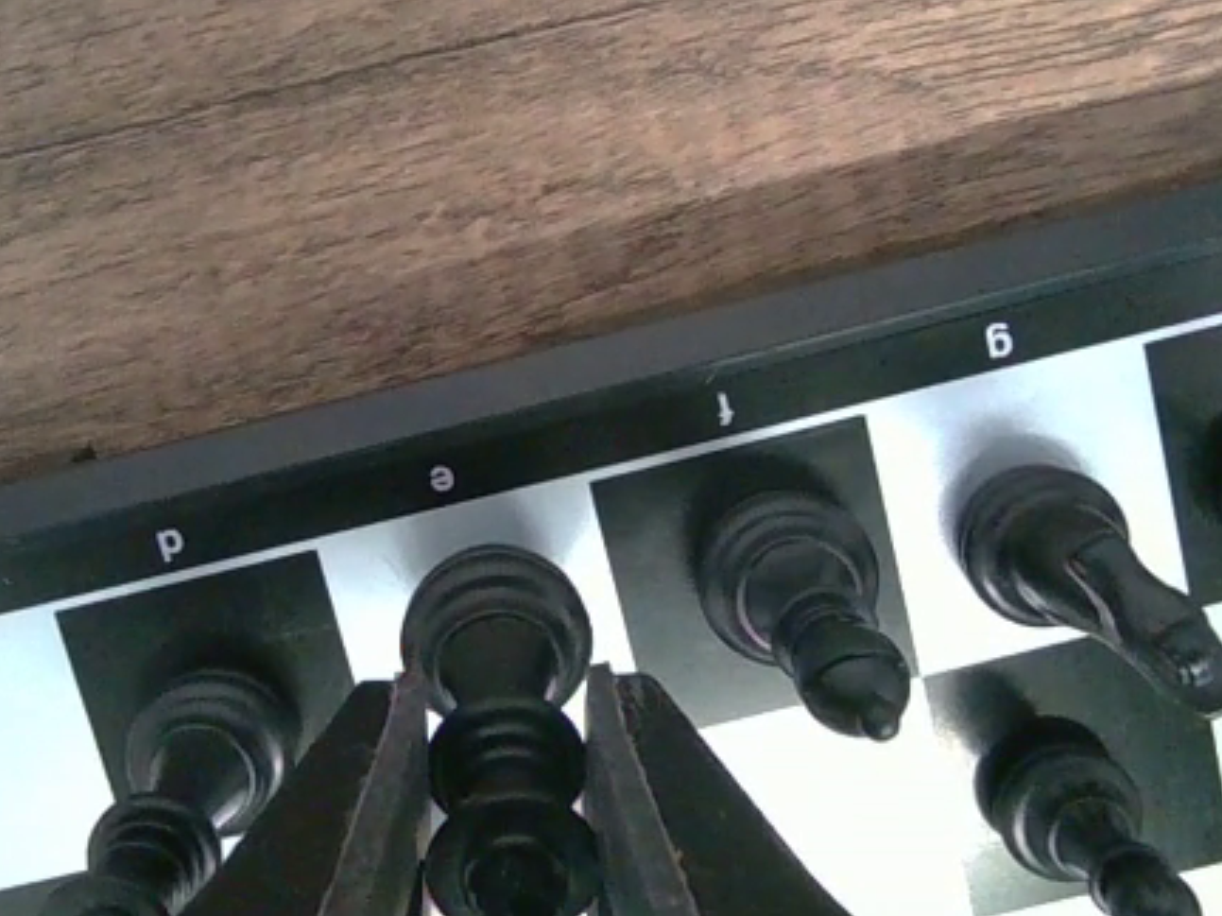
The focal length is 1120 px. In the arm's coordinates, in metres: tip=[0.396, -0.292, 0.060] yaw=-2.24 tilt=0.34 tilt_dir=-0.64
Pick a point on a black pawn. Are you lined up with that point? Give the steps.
Black pawn: at (1061, 801)
Spot straight below the gripper: (508, 740)
Gap right in the image ≈ 0.060 m
Gap up in the image ≈ -0.020 m
Image right, in the arm's axes = (cos(yaw), sin(yaw)) = (cos(-2.24), sin(-2.24)) = (-0.620, -0.784)
Image up, in the arm's axes = (-sin(yaw), cos(yaw)) = (0.784, -0.620)
Move = gap right * image right + gap up * image up = 0.060 * (-0.620, -0.784) + (-0.020) * (0.784, -0.620) = (-0.053, -0.035) m
New position = tip + move = (0.396, -0.292) + (-0.053, -0.035) = (0.343, -0.327) m
Distance to move = sqrt((-0.053)^2 + (-0.035)^2) = 0.064 m
Lined up (within 0.02 m)? 0.064 >= 0.02, so no
